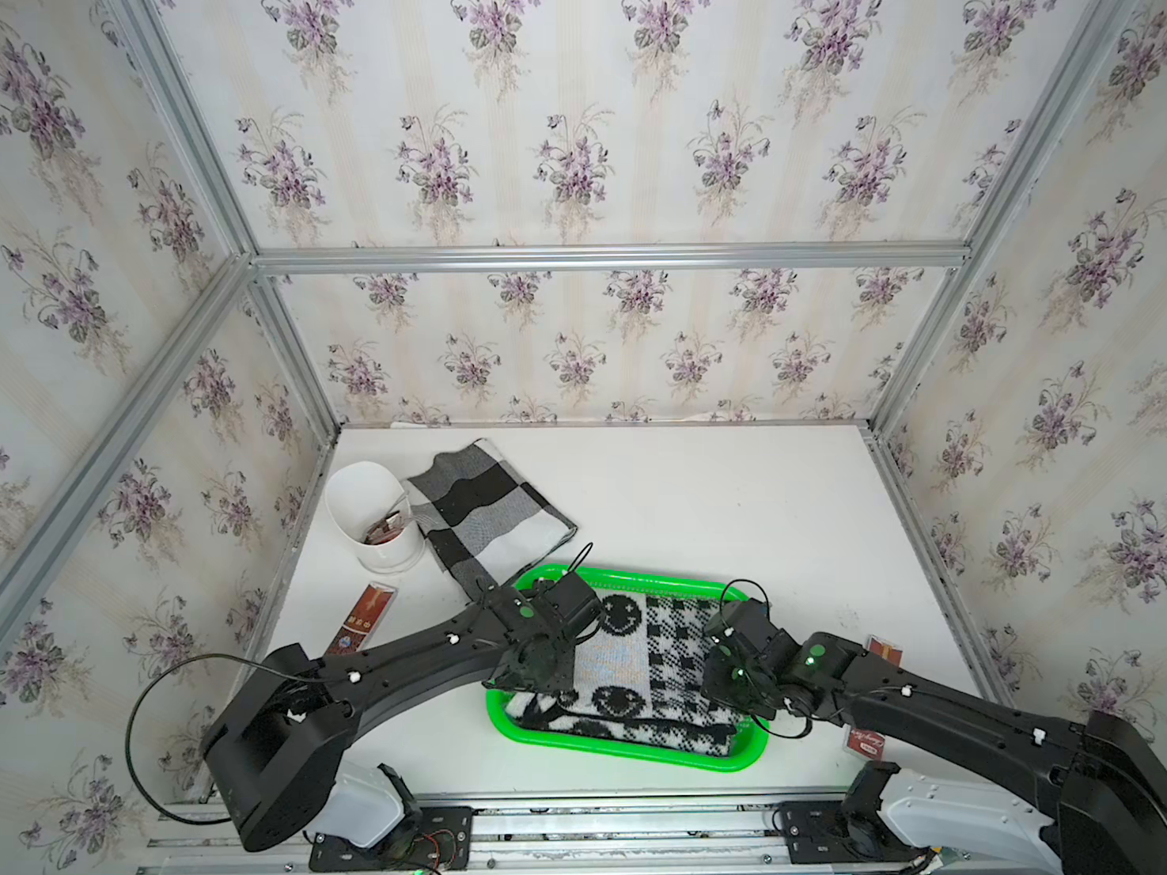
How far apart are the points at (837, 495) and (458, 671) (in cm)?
87.0
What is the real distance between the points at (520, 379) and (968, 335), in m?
0.826
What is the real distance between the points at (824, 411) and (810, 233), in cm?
42.4
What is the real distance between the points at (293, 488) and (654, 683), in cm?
79.2
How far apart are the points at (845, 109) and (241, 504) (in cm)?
112.1
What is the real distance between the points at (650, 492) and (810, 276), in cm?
48.4
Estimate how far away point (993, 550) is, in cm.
95.7
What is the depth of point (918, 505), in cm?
115.5
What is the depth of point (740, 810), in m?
0.781
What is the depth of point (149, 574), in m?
0.776
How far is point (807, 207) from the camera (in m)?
0.938
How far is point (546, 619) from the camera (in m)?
0.613
